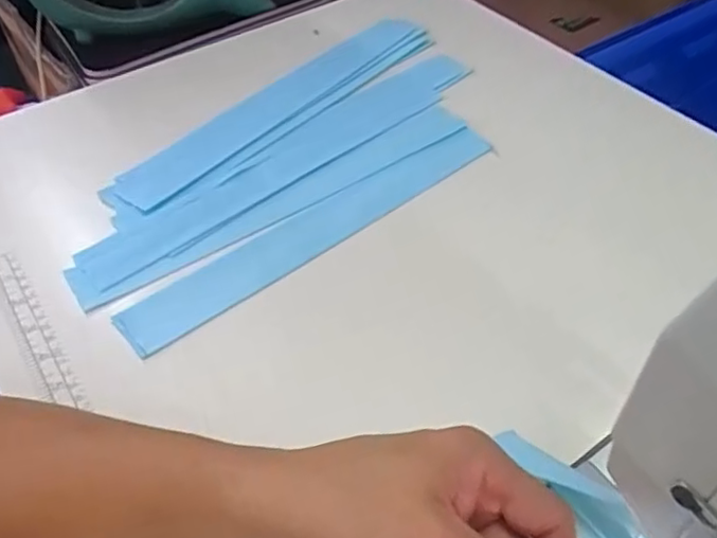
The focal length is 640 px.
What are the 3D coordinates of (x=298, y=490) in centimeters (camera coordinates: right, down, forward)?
(-2.4, 8.9, 25.9)

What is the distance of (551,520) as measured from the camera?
255 millimetres

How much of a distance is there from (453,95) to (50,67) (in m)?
0.461

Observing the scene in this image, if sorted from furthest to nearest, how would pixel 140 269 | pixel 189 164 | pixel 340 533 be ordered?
1. pixel 189 164
2. pixel 140 269
3. pixel 340 533

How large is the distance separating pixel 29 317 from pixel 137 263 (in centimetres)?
7.3

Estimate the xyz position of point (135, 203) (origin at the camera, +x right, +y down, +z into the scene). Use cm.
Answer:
(-16.0, -4.7, 46.0)

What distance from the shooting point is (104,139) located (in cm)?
59.1

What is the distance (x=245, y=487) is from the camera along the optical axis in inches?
10.39

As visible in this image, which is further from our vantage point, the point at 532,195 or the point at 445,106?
the point at 445,106

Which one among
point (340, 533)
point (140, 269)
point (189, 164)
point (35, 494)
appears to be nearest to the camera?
point (340, 533)

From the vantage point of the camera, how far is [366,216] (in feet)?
1.500

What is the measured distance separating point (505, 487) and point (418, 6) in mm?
526

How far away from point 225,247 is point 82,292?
9.5 centimetres

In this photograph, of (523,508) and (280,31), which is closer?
(523,508)

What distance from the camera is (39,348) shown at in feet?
1.273

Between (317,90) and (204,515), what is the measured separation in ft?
1.265

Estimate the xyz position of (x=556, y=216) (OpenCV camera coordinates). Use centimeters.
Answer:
(13.3, -3.5, 43.1)

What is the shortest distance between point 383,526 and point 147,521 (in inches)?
3.93

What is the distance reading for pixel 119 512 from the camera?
0.266 m

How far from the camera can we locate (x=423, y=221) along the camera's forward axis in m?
0.454

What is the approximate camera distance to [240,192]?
1.551 ft

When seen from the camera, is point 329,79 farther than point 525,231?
Yes

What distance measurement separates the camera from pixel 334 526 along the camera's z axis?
0.246 m
